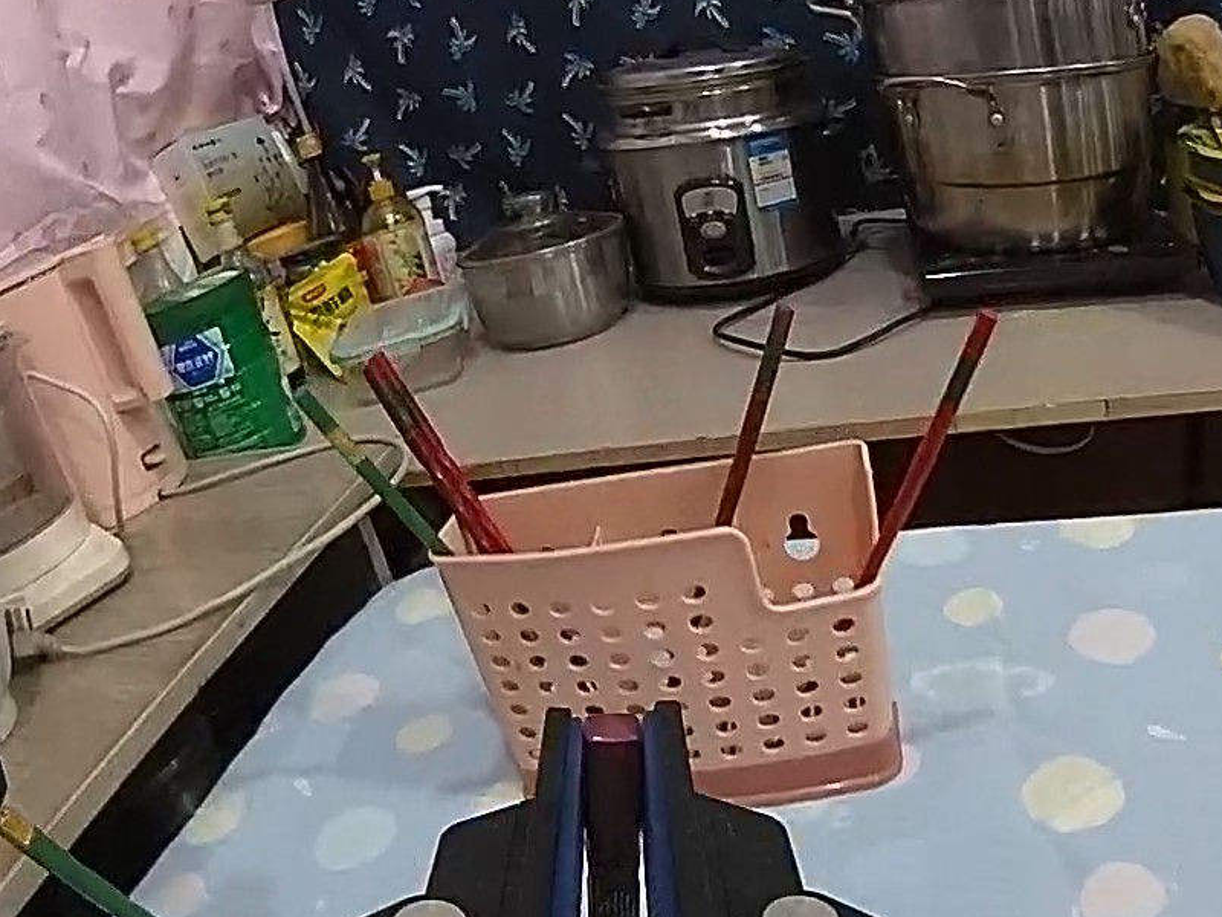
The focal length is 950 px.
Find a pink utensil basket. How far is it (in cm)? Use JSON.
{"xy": [613, 607], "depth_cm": 38.3}
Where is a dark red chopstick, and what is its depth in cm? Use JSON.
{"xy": [419, 434], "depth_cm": 42.5}
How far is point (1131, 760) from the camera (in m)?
0.371
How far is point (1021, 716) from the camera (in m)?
0.419
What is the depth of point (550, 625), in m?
0.395
